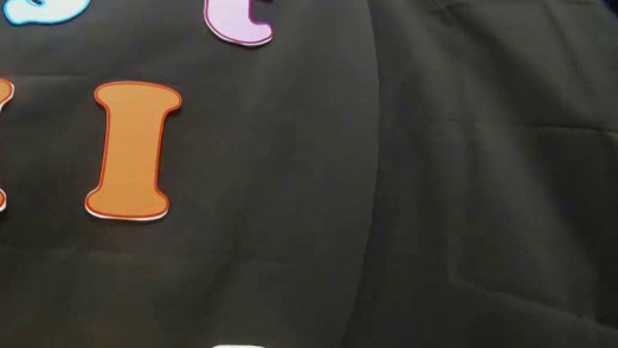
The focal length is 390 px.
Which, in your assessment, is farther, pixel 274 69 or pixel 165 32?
pixel 274 69

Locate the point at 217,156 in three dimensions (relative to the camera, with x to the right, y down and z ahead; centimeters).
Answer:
(-17.5, -3.8, 72.8)

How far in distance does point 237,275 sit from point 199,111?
38.1cm

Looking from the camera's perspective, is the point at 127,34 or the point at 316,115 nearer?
the point at 127,34

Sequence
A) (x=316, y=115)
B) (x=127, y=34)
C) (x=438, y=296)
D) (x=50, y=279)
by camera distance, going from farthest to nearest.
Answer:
(x=316, y=115)
(x=438, y=296)
(x=127, y=34)
(x=50, y=279)

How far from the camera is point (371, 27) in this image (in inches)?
38.44

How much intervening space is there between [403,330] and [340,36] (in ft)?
2.539

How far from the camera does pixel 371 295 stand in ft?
2.774

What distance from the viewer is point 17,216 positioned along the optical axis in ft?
1.755

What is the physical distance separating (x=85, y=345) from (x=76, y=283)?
158 millimetres

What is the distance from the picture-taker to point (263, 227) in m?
0.774

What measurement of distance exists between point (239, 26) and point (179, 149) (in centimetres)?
34.5

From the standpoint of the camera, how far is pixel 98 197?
2.015 feet

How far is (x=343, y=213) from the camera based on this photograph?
0.875 metres

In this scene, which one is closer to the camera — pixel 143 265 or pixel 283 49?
pixel 143 265

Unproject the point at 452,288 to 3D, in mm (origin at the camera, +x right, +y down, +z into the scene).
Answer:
(312, 226, 713)

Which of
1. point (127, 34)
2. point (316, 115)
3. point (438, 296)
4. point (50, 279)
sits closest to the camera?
point (50, 279)

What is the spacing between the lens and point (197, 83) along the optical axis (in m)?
0.713

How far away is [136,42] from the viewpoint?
2.153ft

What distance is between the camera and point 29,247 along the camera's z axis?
54.3cm

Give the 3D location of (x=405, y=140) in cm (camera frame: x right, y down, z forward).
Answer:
(23.8, -10.1, 90.1)

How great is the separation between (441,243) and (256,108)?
19.06 inches

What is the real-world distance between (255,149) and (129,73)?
0.971ft
